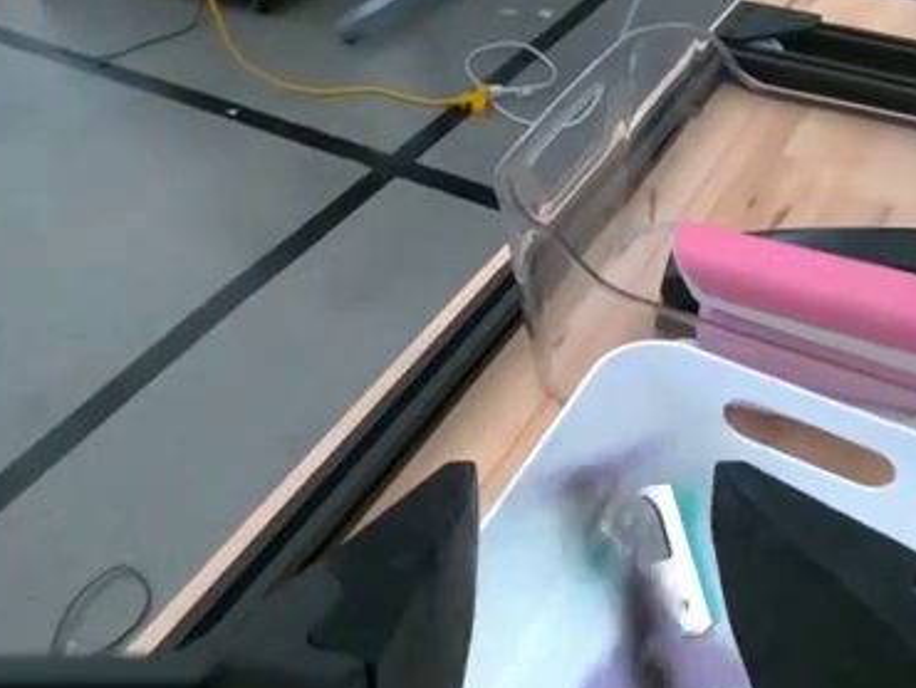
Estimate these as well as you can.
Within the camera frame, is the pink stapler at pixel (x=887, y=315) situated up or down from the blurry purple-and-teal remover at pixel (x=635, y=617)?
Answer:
up
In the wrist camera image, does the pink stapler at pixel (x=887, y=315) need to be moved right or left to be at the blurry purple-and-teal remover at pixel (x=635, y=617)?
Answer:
left
